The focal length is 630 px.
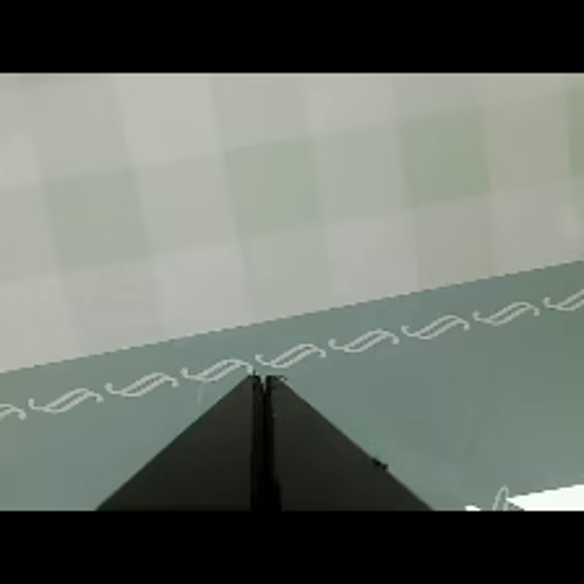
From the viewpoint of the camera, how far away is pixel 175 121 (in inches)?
10.66

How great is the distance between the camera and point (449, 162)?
0.937 ft

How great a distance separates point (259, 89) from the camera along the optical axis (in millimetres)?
272

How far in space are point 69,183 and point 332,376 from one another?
0.485 ft

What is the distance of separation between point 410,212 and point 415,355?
6.8cm

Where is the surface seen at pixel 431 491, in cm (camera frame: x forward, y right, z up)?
(31.3, 8.0, -9.5)

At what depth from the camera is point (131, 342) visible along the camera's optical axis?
0.940 ft

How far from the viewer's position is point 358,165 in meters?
0.282

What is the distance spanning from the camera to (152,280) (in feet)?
0.927

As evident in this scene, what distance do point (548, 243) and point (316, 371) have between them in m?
0.126

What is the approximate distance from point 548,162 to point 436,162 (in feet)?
0.176

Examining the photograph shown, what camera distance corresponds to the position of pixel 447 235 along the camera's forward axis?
0.292 m

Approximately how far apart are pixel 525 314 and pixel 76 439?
0.726 feet

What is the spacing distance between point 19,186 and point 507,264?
0.735 feet

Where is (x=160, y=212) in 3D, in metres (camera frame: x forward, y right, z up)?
(0.277, -0.049, 0.040)

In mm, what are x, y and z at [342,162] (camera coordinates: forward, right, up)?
(281, 32, 62)

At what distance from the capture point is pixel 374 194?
0.285 meters

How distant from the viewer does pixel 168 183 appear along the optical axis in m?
0.275
